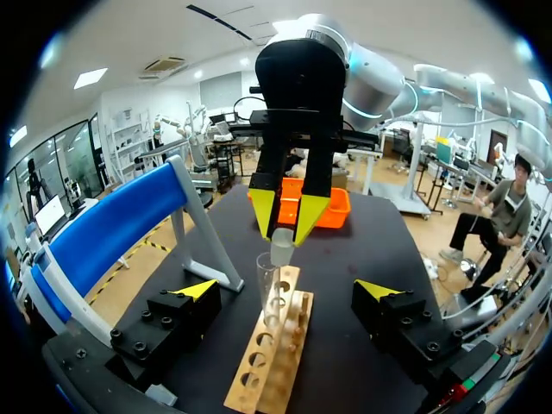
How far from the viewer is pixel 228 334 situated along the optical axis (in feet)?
0.87

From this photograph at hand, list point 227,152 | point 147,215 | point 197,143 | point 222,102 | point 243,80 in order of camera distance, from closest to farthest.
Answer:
point 147,215 < point 197,143 < point 227,152 < point 243,80 < point 222,102

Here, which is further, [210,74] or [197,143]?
[210,74]

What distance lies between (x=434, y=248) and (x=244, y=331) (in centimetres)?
198.7

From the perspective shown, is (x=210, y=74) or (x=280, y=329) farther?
(x=210, y=74)

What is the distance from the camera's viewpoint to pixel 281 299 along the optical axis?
25.1 cm

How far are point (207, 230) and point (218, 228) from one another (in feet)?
0.85

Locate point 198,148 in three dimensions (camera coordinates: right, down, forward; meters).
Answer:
(-1.320, -1.029, 2.457)

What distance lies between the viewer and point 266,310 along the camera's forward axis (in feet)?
0.62

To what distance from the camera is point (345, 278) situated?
373 mm

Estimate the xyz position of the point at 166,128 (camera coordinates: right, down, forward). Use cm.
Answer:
(-333.1, -246.1, 390.4)

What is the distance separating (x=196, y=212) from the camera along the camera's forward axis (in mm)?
265

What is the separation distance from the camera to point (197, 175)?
2.46 m

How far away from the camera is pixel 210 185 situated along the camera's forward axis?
2.47m

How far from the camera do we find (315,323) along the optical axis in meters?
0.29

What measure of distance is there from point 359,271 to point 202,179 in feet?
8.55

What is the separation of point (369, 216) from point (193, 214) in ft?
1.75
